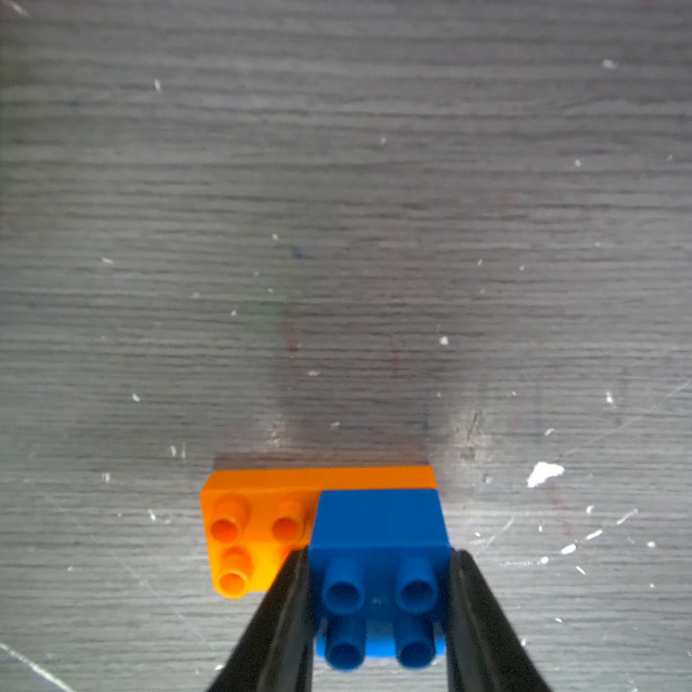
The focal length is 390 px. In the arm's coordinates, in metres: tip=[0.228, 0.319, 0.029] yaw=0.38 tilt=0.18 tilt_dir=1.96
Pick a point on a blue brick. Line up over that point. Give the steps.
Blue brick: pixel (378, 549)
Spot straight below the gripper: (394, 569)
Offset right in the picture: about -0.003 m
Offset up in the picture: about 0.011 m
Picture right, in the arm's axes = (cos(yaw), sin(yaw)) = (cos(0.38), sin(0.38)) = (0.929, 0.371)
Picture up, in the arm's axes = (-sin(yaw), cos(yaw)) = (-0.371, 0.929)
Move = offset right * picture right + offset up * picture up = -0.003 * (0.929, 0.371) + 0.011 * (-0.371, 0.929) = (-0.007, 0.009) m
Target = tip + move = (0.228, 0.319) + (-0.007, 0.009) = (0.221, 0.328) m
Distance to move = sqrt((-0.007)^2 + 0.009^2) = 0.011 m
Lined up to begin with (within 0.02 m)? 0.011 < 0.02, so yes
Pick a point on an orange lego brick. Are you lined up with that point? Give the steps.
Orange lego brick: pixel (259, 506)
Spot straight below the gripper: (394, 569)
Offset right in the picture: about -0.036 m
Offset up in the picture: about 0.009 m
Picture right, in the arm's axes = (cos(yaw), sin(yaw)) = (cos(0.38), sin(0.38)) = (0.929, 0.371)
Picture up, in the arm's axes = (-sin(yaw), cos(yaw)) = (-0.371, 0.929)
Move = offset right * picture right + offset up * picture up = -0.036 * (0.929, 0.371) + 0.009 * (-0.371, 0.929) = (-0.037, -0.005) m
Target = tip + move = (0.228, 0.319) + (-0.037, -0.005) = (0.191, 0.314) m
Distance to move = sqrt((-0.037)^2 + (-0.005)^2) = 0.037 m
Lined up (within 0.02 m)? 0.037 >= 0.02, so no
